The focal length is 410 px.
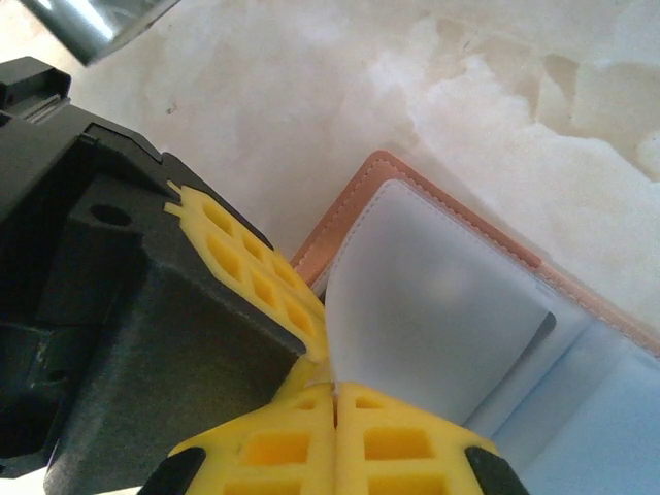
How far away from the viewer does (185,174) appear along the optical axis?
0.099 m

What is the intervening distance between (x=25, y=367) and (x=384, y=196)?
3.66 inches

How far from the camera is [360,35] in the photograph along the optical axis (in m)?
0.142

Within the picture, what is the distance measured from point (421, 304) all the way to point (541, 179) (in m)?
0.050

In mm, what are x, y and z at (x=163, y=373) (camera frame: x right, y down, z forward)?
(-29, 21, 70)

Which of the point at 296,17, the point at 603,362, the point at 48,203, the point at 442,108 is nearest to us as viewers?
the point at 48,203

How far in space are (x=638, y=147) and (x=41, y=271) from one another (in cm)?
14.0

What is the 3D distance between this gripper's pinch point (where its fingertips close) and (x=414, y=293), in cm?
3.9

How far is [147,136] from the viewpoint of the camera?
0.562ft

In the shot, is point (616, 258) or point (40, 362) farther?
point (616, 258)

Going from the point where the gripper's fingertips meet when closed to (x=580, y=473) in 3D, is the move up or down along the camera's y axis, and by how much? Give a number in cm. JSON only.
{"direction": "down", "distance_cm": 2.1}

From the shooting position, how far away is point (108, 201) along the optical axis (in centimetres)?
6.9

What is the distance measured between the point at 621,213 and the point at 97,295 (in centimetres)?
12.4

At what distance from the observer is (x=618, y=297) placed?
105 mm

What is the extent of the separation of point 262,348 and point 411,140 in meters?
0.086

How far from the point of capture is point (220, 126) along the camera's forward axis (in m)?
0.158

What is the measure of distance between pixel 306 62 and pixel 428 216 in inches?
3.01

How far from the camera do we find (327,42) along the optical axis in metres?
0.146

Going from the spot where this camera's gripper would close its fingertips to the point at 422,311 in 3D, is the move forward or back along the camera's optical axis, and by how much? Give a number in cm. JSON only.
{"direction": "forward", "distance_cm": 1.9}

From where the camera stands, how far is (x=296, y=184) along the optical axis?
14.3 centimetres

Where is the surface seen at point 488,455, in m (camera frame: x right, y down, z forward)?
(0.024, 0.031, 0.061)

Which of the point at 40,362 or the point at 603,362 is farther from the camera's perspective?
the point at 603,362

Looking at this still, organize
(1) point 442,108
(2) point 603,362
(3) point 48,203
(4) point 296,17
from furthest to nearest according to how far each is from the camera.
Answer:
(4) point 296,17, (1) point 442,108, (2) point 603,362, (3) point 48,203

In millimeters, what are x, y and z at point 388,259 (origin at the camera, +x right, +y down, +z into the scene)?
(17, 2, 117)

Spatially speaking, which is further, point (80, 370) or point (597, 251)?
point (597, 251)

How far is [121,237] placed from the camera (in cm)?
6.3

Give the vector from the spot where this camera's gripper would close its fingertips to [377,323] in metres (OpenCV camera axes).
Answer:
(0.013, -0.015, 0.023)
